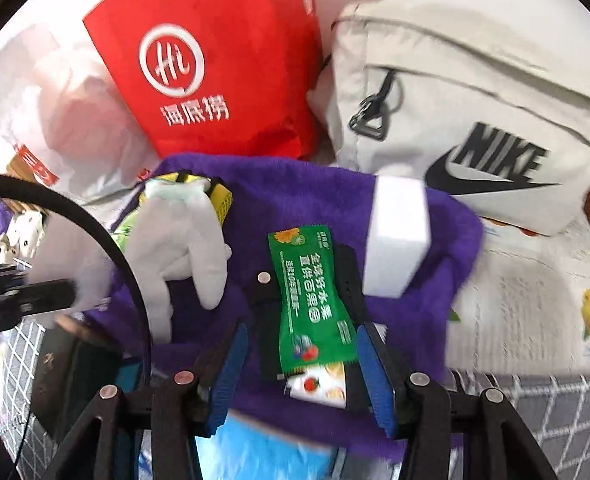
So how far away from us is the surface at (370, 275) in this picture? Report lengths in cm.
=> 17.6 cm
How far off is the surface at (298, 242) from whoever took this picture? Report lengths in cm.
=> 23.0 cm
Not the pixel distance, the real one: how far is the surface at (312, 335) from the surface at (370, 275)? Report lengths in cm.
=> 5.9 cm
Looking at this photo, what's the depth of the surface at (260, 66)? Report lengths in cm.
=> 19.0 cm
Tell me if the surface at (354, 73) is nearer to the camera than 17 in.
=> Yes
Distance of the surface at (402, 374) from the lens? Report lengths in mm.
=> 74 mm
